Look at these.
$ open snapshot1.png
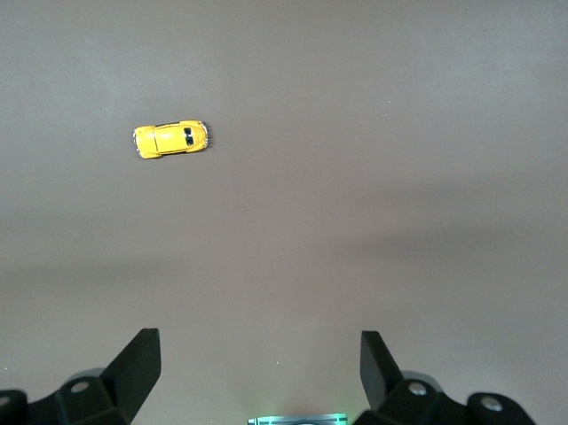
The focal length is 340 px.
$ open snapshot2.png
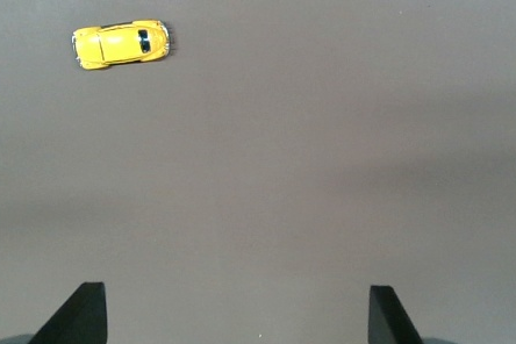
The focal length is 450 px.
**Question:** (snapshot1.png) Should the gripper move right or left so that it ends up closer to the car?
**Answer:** left

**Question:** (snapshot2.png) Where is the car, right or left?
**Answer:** left

